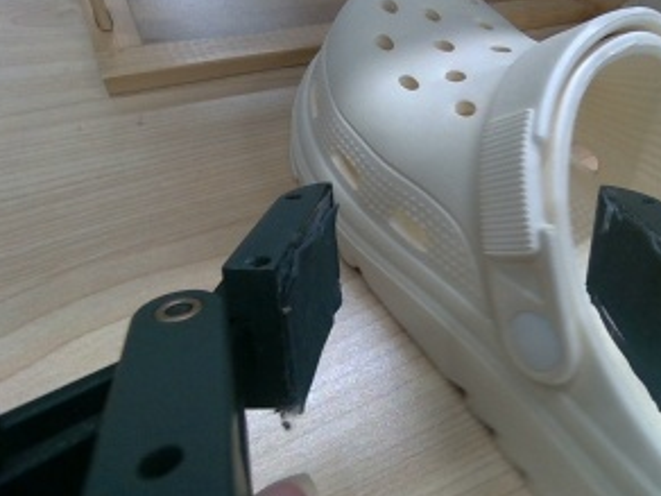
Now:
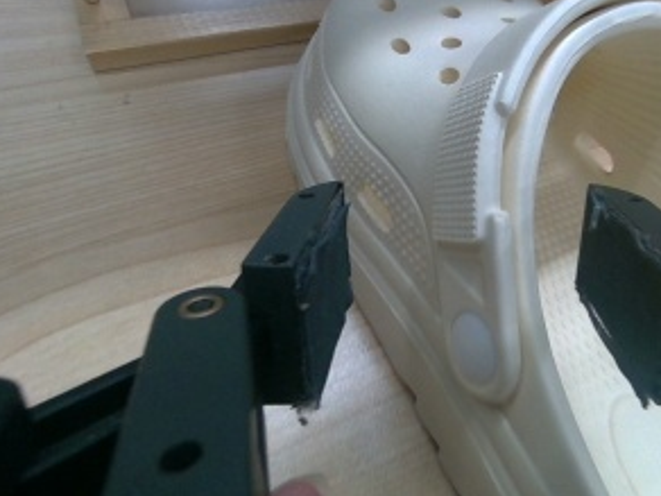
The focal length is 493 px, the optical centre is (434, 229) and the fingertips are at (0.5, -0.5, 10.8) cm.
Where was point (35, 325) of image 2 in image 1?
[65, 328]
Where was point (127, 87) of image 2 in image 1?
[141, 108]
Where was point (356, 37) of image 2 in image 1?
[361, 74]
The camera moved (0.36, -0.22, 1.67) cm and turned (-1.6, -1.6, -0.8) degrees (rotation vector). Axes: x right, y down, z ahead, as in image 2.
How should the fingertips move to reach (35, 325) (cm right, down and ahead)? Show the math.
Match in image 1: (65, 328)
Lens distortion: small
Corrected for the turn = (65, 328) rotated by (1.6, 1.6, 0.8) degrees = (87, 307)
Parallax in x = 87 - 35 = 52 px
Pixels from centre = 87 - 434 = -347 px
Depth = (focal length * move right - pixels from centre * move ahead) / parallax = (493 * 0.36 - (-347) * 1.67) / 52 = (177.48 - (-579.49)) / 52 = 756.97 / 52 = 14.6 cm
Right of the camera: about -12.0 cm
Down from the camera: about 2.8 cm
Offset = (right, down, depth) - fingertips = (-12.0, 2.8, 14.6) - (0.5, -0.5, 10.8) = (-12.5, 3.3, 3.8) cm
If I closed now, would that point be between the fingertips? no
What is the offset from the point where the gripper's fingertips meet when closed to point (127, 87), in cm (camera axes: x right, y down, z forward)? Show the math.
Match in image 1: (141, 108)
Lens distortion: small
Corrected for the turn = (141, 108) rotated by (1.6, 1.6, 0.8) degrees = (159, 91)
Parallax in x = 159 - 127 = 32 px
Pixels from centre = 159 - 434 = -275 px
Depth = (focal length * move right - pixels from centre * move ahead) / parallax = (493 * 0.36 - (-275) * 1.67) / 32 = (177.48 - (-459.25)) / 32 = 636.73 / 32 = 19.9 cm
Right of the camera = (x - centre x) * depth / focal length = (127 - 434) * 19.9 / 493 = -12.4 cm
Down from the camera = (y - centre y) * depth / focal length = (87 - 229) * 19.9 / 493 = -5.7 cm
Offset = (right, down, depth) - fingertips = (-12.4, -5.7, 19.9) - (0.5, -0.5, 10.8) = (-12.9, -5.2, 9.1) cm
If I closed now, would that point be between the fingertips? no
